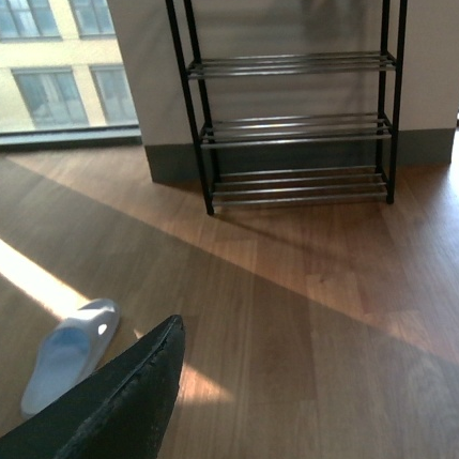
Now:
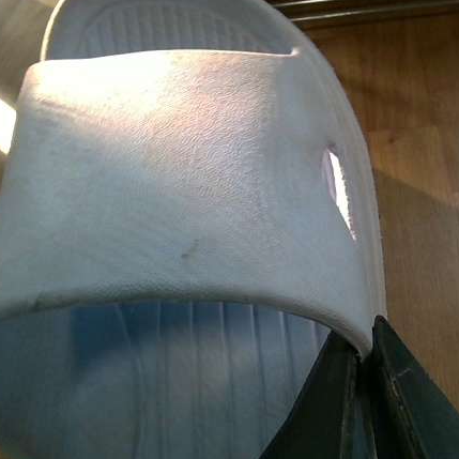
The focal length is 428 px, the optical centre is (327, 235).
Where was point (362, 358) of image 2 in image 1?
on the gripper
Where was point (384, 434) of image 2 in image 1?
on the gripper
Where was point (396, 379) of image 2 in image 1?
on the gripper
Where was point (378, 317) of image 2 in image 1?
on the gripper
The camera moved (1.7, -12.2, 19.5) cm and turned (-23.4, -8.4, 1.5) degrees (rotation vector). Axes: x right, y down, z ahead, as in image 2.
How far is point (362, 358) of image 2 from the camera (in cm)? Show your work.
Match in image 1: it moves with the camera, so can't triangulate
Depth ~ 8.1 cm
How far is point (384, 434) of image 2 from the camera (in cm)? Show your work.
Match in image 1: it moves with the camera, so can't triangulate
Depth ~ 7.7 cm
